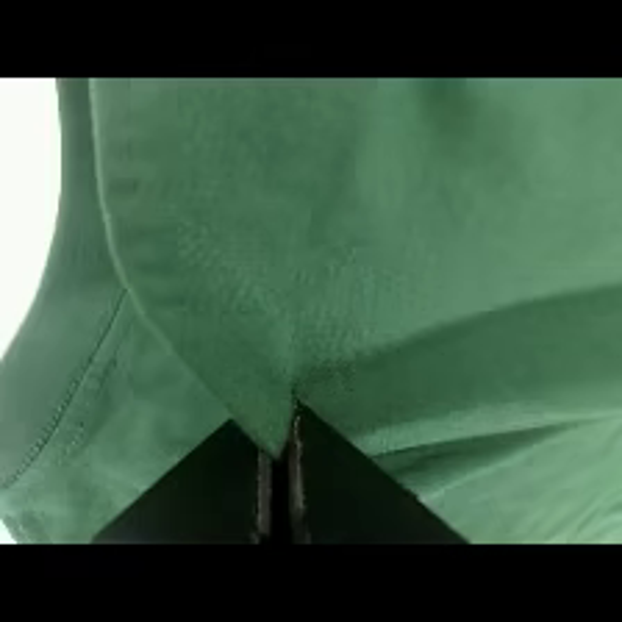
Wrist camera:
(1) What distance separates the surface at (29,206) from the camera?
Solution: ~16.4 cm
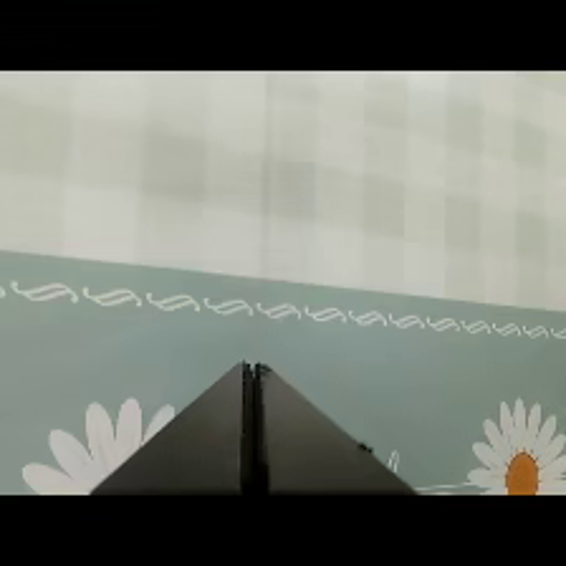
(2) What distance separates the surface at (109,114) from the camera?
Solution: ~33.1 cm
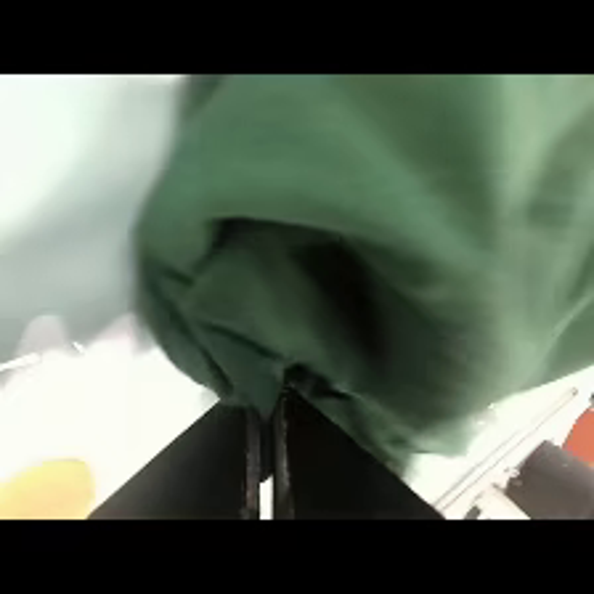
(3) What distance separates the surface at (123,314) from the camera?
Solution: ~16.2 cm
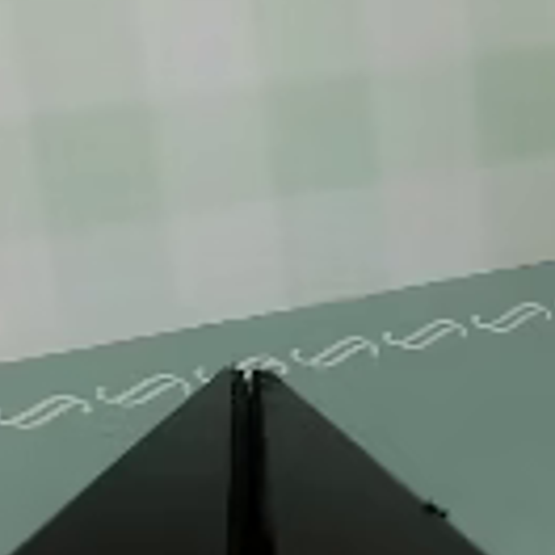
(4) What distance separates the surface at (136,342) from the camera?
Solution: ~34.3 cm
